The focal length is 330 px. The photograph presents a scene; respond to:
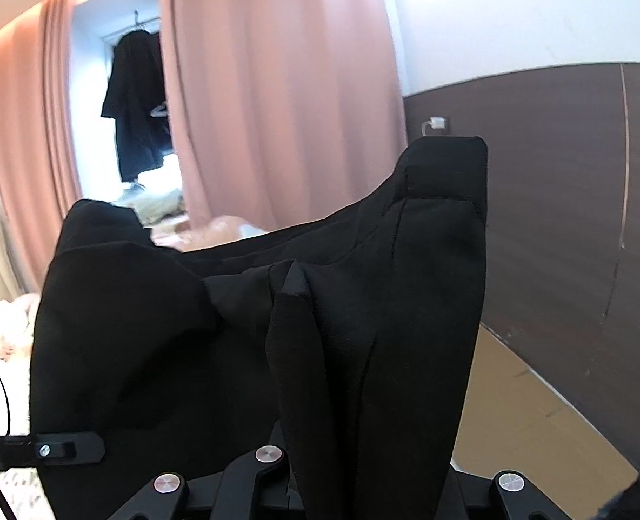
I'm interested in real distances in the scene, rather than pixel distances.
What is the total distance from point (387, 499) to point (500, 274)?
149.6 centimetres

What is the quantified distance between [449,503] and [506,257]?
4.767ft

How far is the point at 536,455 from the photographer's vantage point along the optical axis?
0.737 m

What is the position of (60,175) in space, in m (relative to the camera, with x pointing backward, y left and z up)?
(-1.604, 1.537, 0.569)

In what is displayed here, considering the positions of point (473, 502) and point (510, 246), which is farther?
point (510, 246)

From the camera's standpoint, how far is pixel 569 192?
36.59 inches

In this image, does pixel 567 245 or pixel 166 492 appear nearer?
pixel 166 492

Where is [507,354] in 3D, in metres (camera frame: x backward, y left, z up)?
(-1.241, -0.769, -0.367)

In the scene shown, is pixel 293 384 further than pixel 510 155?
No

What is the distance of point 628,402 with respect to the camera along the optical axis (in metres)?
0.680

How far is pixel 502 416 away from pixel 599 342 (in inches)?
16.45

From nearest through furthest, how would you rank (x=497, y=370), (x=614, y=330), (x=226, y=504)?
1. (x=226, y=504)
2. (x=614, y=330)
3. (x=497, y=370)

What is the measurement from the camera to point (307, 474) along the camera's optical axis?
70 millimetres

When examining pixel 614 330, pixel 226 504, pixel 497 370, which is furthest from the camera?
pixel 497 370

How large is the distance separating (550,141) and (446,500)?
128.4cm

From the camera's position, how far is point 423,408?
0.065m

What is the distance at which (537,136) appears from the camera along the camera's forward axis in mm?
1025

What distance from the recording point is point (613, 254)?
774mm

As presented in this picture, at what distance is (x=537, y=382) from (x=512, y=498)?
130.3 cm

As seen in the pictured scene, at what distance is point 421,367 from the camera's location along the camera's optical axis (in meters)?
0.069

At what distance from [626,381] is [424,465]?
3.791 feet

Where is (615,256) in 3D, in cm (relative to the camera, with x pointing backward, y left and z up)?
(-76.6, -88.4, 5.1)

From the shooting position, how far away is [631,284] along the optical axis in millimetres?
710
